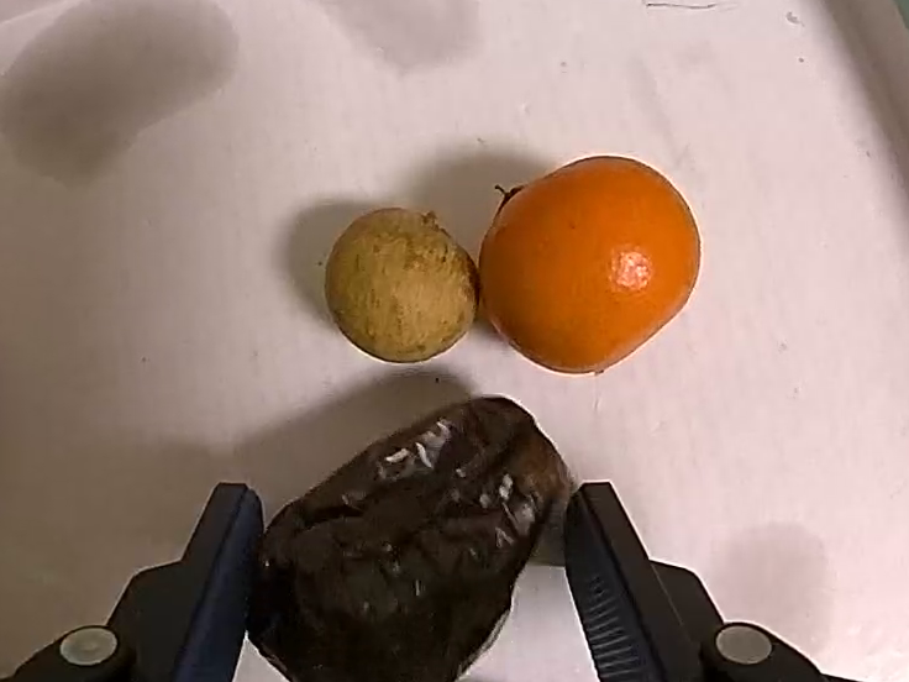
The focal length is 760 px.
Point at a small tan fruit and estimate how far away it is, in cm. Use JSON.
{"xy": [400, 287], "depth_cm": 11.4}
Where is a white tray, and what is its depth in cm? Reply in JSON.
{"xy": [99, 130], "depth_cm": 15.3}
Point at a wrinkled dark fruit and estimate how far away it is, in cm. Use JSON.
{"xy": [387, 571], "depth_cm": 9.6}
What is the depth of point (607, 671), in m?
0.09
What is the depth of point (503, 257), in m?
0.11
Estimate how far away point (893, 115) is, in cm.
13.7
